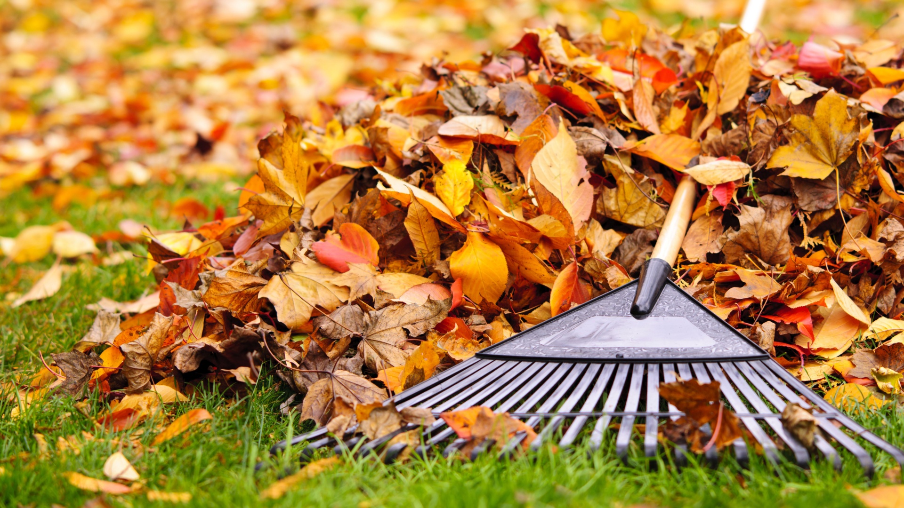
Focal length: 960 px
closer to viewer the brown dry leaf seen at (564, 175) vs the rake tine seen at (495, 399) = The rake tine.
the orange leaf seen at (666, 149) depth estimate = 110 centimeters.
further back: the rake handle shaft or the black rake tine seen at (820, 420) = The rake handle shaft.
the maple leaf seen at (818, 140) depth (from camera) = 103 centimeters.
